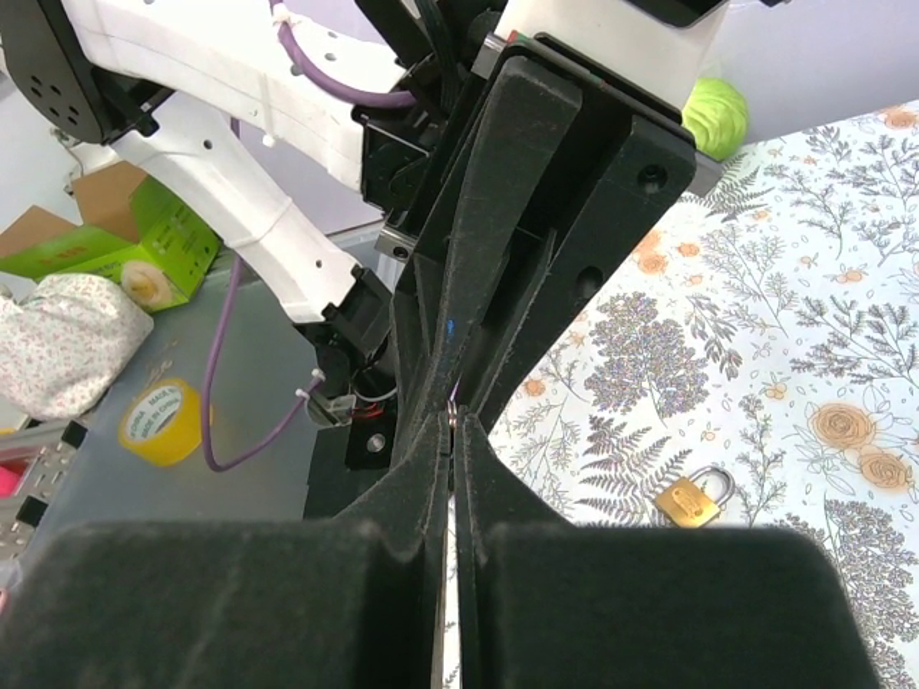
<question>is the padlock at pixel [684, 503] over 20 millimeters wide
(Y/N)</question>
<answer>Y</answer>
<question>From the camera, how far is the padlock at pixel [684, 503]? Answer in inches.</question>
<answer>approximately 16.4 inches</answer>
